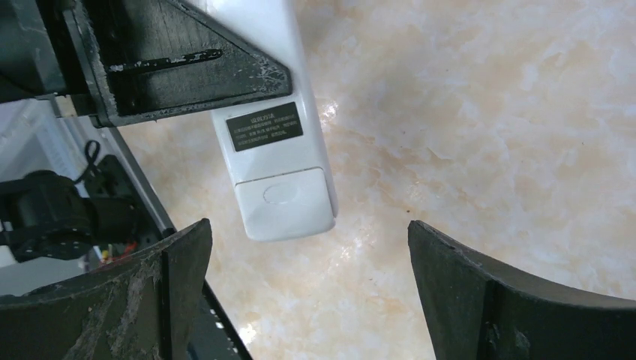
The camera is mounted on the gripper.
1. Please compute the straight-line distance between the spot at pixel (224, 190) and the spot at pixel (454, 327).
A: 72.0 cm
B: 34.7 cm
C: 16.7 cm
B
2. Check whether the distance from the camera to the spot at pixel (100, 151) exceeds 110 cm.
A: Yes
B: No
B
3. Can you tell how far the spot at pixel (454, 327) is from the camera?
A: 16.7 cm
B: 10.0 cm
B
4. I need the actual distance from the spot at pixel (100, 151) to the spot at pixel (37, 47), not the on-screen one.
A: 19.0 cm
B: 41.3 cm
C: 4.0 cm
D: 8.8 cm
B
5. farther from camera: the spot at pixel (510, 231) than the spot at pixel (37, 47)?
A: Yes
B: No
A
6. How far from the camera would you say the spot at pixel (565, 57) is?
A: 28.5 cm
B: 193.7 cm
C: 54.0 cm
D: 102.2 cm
A
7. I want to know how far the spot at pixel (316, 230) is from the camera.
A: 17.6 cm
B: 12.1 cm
A
